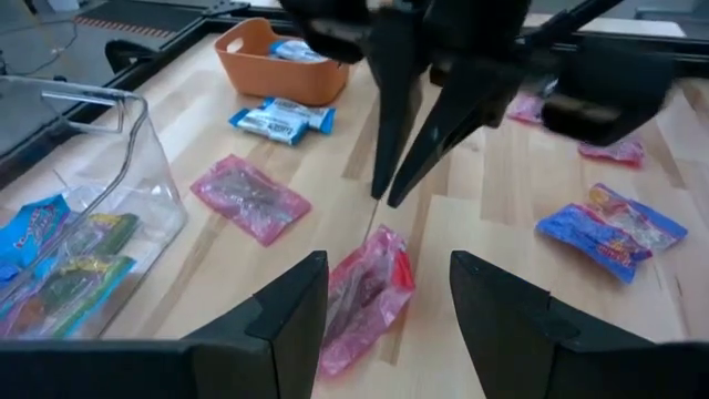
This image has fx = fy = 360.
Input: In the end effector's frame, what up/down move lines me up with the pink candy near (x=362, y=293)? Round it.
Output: down 4 inches
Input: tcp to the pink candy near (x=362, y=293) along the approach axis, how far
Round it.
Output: 5 inches
